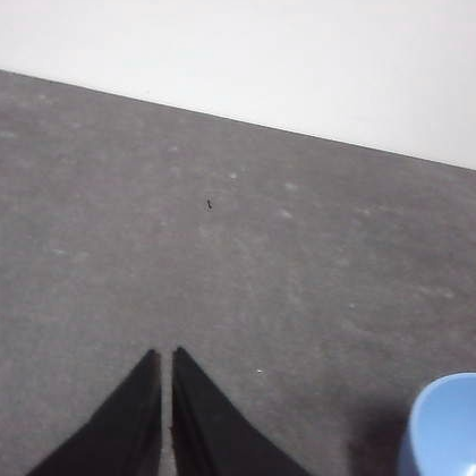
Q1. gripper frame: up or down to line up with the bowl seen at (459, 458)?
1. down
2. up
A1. 1. down

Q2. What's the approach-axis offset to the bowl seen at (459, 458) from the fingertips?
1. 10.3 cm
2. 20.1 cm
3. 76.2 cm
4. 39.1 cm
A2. 1. 10.3 cm

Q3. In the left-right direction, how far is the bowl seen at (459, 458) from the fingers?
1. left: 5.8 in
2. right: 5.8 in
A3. 2. right: 5.8 in

